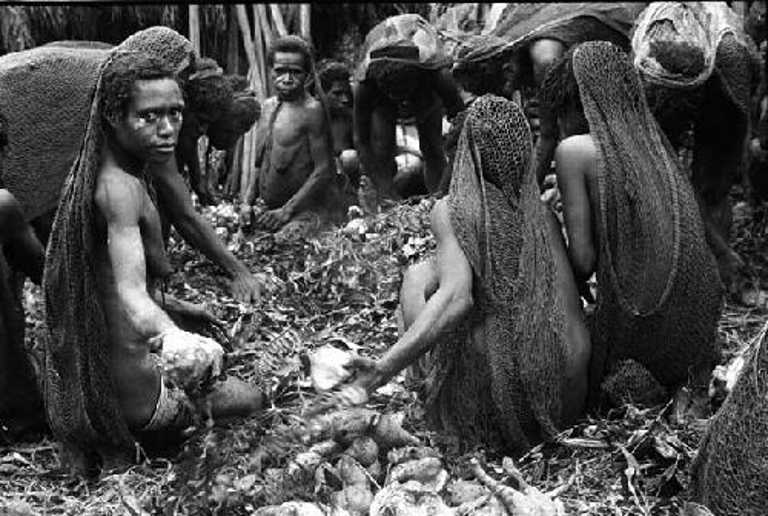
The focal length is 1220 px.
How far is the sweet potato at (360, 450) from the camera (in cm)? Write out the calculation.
Edges: (353, 441), (378, 459)
Physical size ≈ 8.7 cm
Size in the image = √((378 − 353)² + (459 − 441)²) = 31 px
Distance = focal length × physical size ÷ size in the image = 1220 × 8.7 ÷ 31 = 342.4 cm
